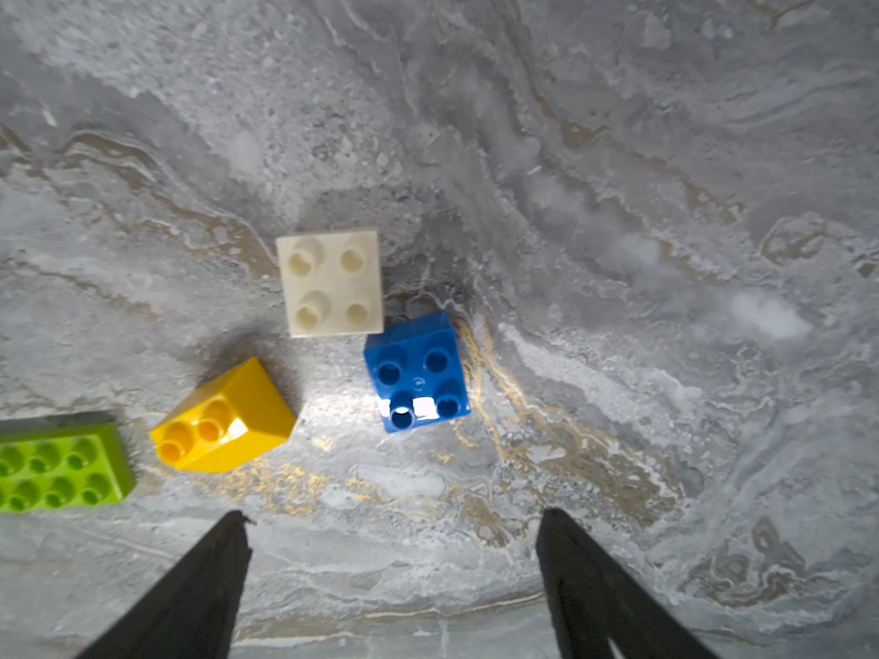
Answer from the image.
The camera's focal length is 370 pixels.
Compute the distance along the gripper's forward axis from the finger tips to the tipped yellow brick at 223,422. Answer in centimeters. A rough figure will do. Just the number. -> 3
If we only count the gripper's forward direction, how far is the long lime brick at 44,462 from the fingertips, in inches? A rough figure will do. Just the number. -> 2
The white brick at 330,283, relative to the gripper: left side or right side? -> left
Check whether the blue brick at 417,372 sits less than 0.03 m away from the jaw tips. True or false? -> False.
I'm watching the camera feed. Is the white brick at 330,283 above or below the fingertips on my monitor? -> Above.
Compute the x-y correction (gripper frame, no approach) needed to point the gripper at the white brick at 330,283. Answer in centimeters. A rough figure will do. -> 2 left, then 5 up
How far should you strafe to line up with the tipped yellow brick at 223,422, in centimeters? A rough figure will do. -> 6 left
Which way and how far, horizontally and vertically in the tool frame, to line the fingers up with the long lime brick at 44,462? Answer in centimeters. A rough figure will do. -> 15 left, then 3 down
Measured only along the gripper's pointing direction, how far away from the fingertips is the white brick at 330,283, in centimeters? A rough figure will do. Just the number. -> 5
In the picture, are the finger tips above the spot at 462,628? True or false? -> True.
